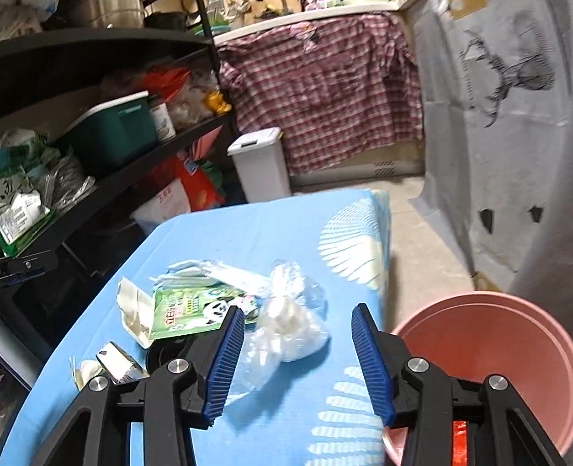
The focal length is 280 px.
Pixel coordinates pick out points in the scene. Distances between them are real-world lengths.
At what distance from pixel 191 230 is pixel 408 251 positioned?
0.635 meters

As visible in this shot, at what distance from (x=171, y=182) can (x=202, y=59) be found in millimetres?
659

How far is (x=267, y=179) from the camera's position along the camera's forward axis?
111.0 centimetres

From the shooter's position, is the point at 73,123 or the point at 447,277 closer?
the point at 73,123

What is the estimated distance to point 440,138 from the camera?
0.790 m

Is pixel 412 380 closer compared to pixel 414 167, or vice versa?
pixel 412 380

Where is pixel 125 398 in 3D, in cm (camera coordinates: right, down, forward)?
(-5.0, 4.9, 6.4)

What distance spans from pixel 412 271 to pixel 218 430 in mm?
688

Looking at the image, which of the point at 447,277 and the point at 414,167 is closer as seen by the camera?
the point at 447,277

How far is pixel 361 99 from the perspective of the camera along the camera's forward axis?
1052 millimetres

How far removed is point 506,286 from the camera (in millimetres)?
437

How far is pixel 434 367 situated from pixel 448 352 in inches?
13.11

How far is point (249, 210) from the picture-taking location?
55.3 cm

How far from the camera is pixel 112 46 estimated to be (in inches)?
20.52

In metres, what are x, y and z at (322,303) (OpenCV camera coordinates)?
(0.039, 0.078, 0.300)

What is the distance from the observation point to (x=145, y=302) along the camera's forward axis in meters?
0.309

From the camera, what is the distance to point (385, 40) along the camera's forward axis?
86.4cm

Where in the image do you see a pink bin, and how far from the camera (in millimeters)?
[503,329], 269 millimeters

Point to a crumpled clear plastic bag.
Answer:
[284, 334]
